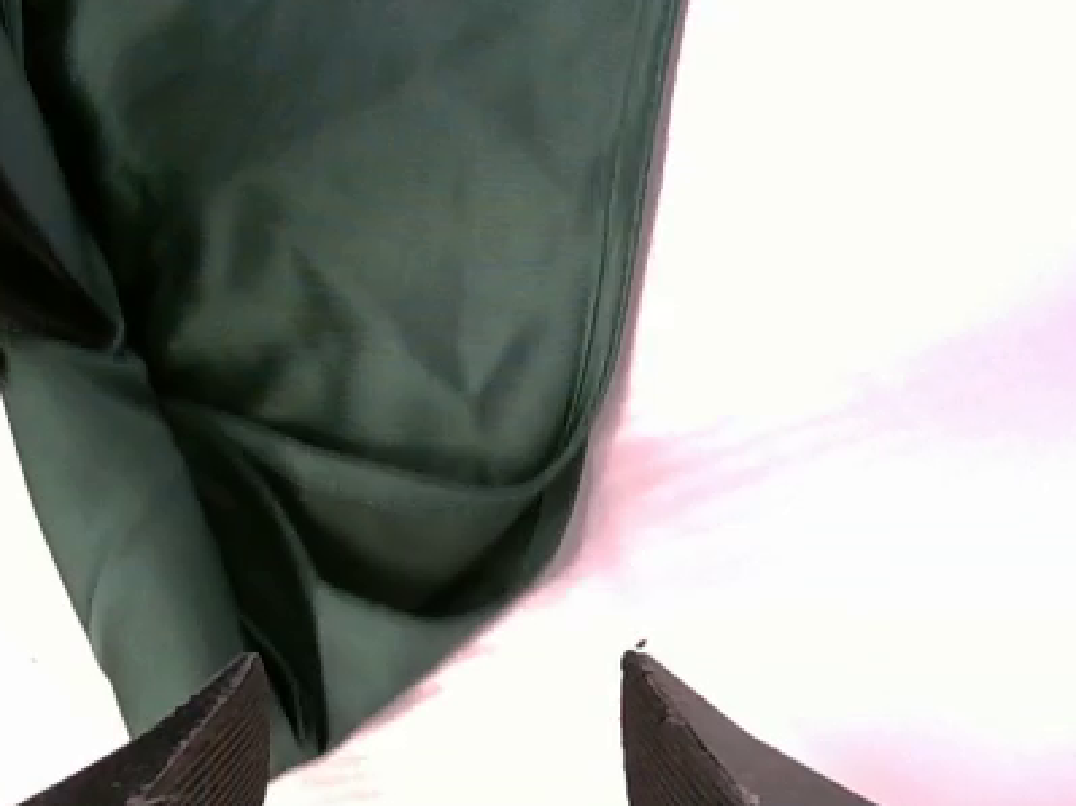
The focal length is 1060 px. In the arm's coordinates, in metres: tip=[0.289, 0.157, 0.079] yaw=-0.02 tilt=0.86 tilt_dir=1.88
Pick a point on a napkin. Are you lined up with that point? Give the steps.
Napkin: at (381, 303)
Going straight down, the gripper lands at: (563, 625)
Gap right in the picture ≈ -0.039 m
Gap up in the picture ≈ 0.067 m
Picture right, in the arm's axes = (cos(yaw), sin(yaw)) = (cos(-0.02), sin(-0.02)) = (1.000, -0.020)
Picture up, in the arm's axes = (-sin(yaw), cos(yaw)) = (0.020, 1.000)
Move = gap right × picture right + gap up × picture up = -0.039 × (1.000, -0.020) + 0.067 × (0.020, 1.000) = (-0.038, 0.068) m
Goal = tip + move = (0.289, 0.157) + (-0.038, 0.068) = (0.251, 0.225) m
Length of the move = √((-0.038)² + 0.068²) = 0.078 m
Lined up (within 0.02 m)? 0.078 ≥ 0.02, so no
